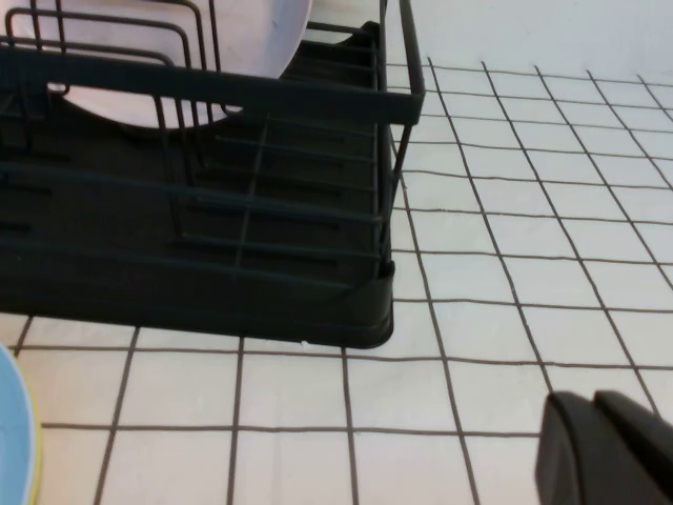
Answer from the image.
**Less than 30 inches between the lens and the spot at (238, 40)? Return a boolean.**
true

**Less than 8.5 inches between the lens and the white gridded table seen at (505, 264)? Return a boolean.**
false

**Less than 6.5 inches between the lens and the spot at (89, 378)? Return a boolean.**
false

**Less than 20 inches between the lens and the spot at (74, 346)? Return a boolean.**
true

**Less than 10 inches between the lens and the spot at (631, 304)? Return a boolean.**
false

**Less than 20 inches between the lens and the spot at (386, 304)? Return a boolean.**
true

